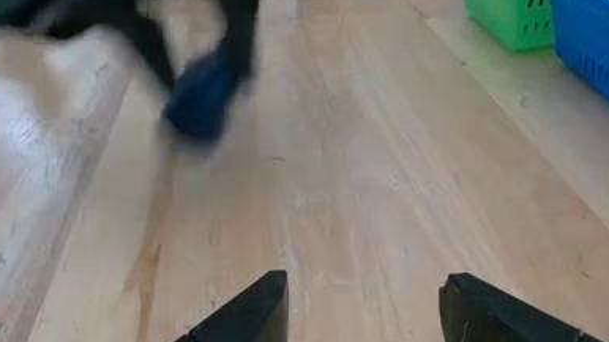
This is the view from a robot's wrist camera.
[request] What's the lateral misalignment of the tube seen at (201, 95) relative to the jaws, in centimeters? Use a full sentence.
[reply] The off-center distance of the tube seen at (201, 95) from the gripper centerline is 6.4 centimeters left.
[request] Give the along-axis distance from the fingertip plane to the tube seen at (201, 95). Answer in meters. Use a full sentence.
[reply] To be level with the tube seen at (201, 95), the gripper must still advance 0.147 meters.
